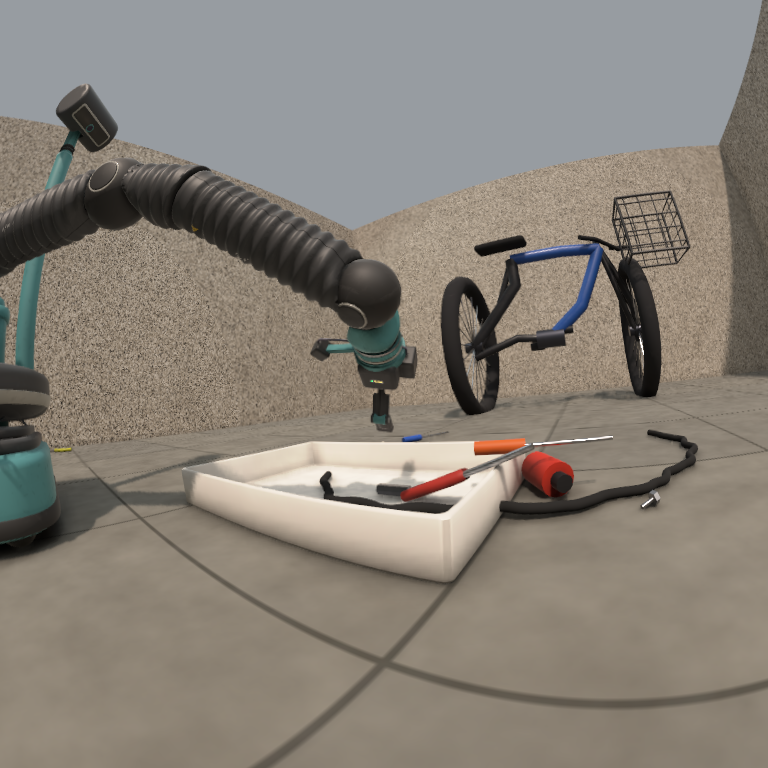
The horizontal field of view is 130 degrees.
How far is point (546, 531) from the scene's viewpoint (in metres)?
0.345

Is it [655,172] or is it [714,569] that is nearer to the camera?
[714,569]

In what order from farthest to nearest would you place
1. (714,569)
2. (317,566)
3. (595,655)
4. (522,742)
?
(317,566)
(714,569)
(595,655)
(522,742)

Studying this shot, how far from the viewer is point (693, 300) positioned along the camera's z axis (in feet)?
7.648

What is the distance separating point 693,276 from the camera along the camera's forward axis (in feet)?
7.552

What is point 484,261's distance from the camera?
3.598m

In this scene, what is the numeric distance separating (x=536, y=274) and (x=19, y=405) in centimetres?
390.6

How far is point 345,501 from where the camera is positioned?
50.5cm

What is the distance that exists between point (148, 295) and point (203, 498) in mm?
2481

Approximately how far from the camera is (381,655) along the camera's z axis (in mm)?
184

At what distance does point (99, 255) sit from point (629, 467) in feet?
10.351

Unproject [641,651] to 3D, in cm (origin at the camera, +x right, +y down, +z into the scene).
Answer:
(16.5, 17.2, 12.3)

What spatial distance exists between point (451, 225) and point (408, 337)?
59.52 inches

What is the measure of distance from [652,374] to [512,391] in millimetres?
2070

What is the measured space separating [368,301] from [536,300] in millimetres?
3489

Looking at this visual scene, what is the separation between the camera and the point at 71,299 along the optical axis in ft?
5.408

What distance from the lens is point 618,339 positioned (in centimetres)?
283.7

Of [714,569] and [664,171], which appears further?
[664,171]

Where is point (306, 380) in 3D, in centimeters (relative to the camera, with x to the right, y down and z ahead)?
(-85.2, -3.8, 366.4)

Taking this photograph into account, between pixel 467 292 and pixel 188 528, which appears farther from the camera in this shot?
pixel 467 292

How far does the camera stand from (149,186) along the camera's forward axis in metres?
0.289

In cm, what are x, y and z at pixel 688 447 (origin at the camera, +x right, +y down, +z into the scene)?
(62.8, 13.1, 49.1)

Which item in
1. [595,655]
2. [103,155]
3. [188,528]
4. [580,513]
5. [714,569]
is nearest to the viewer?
[595,655]
